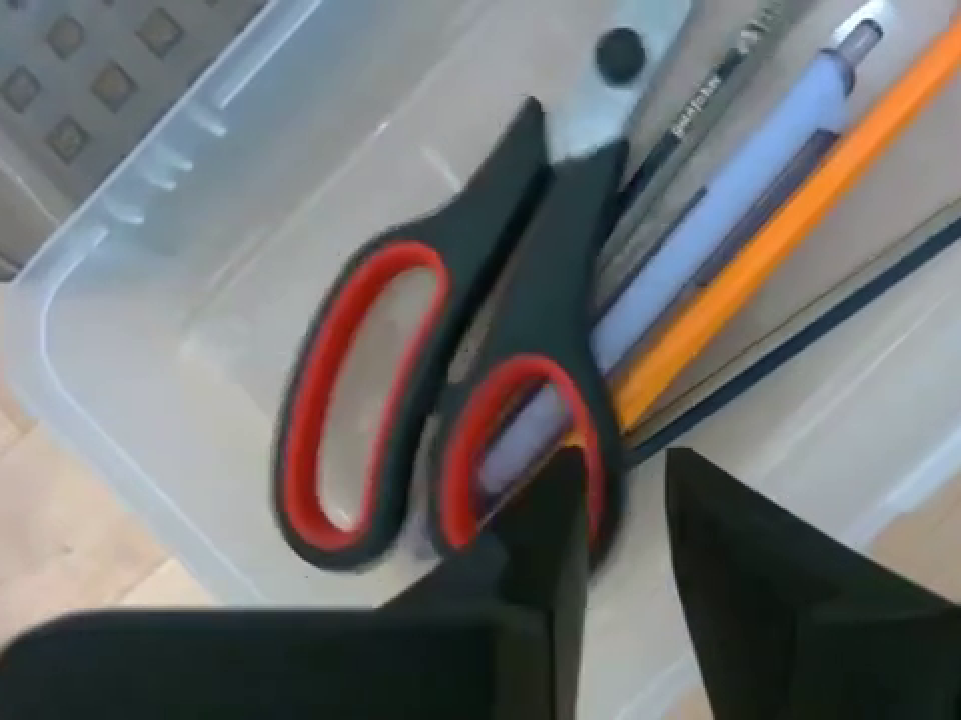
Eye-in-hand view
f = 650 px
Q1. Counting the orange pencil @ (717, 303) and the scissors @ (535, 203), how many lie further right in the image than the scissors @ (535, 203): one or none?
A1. one

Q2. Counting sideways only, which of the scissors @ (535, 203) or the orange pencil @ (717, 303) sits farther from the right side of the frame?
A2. the scissors

